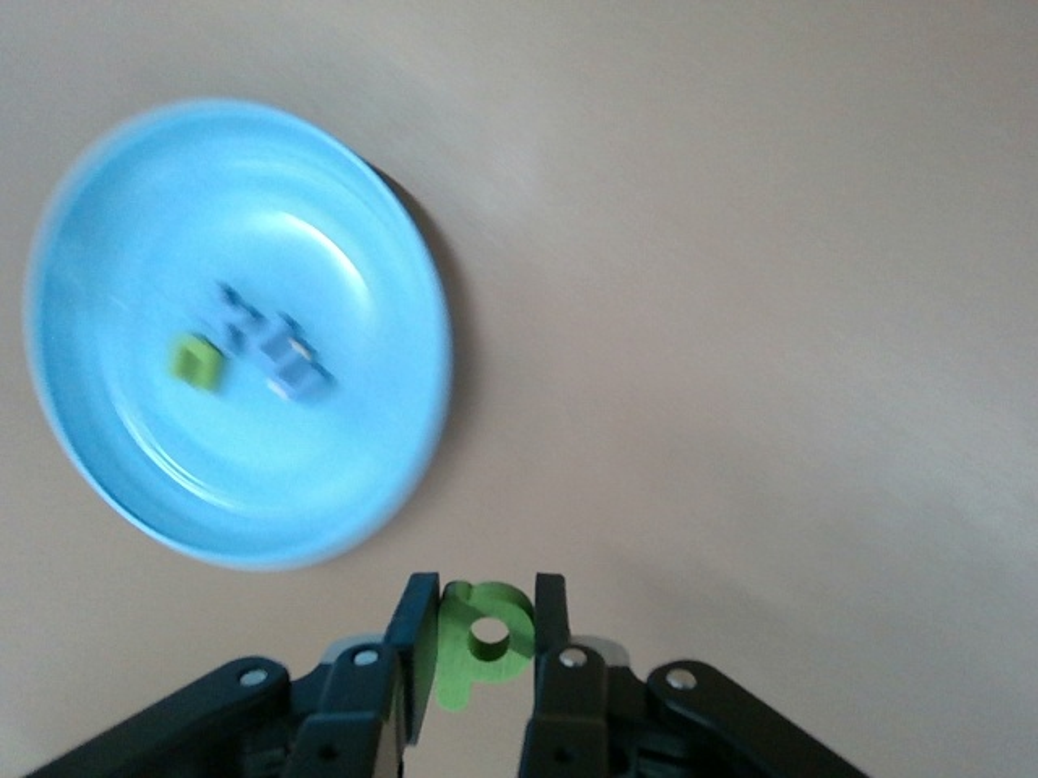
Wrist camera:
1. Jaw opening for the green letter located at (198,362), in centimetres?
about 2.6 cm
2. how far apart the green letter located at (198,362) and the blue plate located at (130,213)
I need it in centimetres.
about 7.2 cm
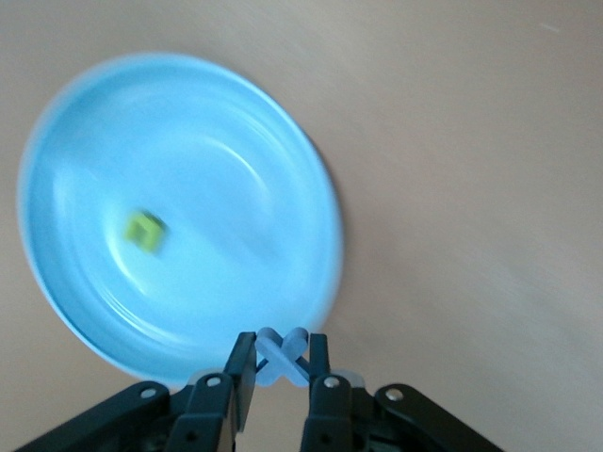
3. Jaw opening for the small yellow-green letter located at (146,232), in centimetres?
about 2.6 cm
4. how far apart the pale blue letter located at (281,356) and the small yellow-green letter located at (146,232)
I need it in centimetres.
about 13.6 cm
